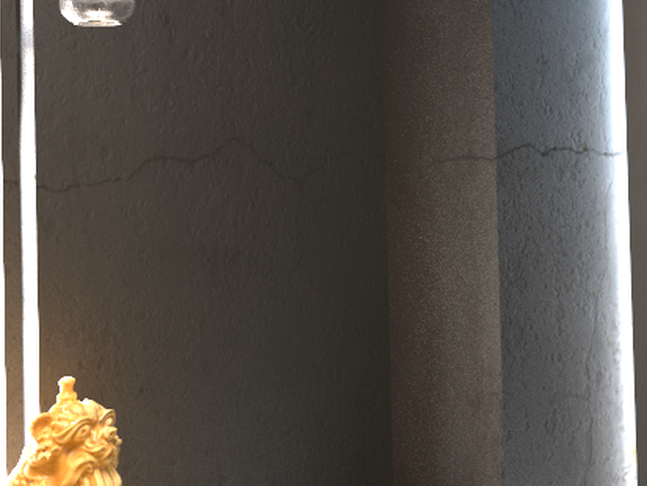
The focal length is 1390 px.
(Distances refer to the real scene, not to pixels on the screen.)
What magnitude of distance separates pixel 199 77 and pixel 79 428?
1149 millimetres

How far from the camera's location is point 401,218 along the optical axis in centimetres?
438

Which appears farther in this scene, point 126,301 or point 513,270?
point 126,301

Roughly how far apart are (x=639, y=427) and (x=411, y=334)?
30.2 inches

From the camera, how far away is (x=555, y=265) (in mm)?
3934

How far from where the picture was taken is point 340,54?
4.38 metres

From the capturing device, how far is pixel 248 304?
4.29 meters

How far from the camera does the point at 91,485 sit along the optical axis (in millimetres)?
3609

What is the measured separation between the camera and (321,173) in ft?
14.3

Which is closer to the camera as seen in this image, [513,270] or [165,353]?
[513,270]

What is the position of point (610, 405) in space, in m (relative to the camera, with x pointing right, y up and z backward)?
(0.83, -0.47, -4.03)

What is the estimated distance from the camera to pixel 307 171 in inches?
171

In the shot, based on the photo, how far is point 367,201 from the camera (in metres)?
4.44

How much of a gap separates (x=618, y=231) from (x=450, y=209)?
1.63 ft

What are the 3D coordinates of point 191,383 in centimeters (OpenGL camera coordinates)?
(-39, -41, -423)

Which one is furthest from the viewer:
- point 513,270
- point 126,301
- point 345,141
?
point 345,141

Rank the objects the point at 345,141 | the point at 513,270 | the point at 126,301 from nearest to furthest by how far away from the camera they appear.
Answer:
the point at 513,270
the point at 126,301
the point at 345,141

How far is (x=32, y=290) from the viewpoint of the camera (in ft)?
13.4

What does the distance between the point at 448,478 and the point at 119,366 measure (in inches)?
40.2

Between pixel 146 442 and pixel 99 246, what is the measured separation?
59 cm

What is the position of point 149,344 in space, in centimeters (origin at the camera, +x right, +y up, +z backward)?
(-50, -29, -417)

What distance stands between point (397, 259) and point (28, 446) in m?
1.33

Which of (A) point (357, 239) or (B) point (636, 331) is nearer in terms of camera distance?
(B) point (636, 331)
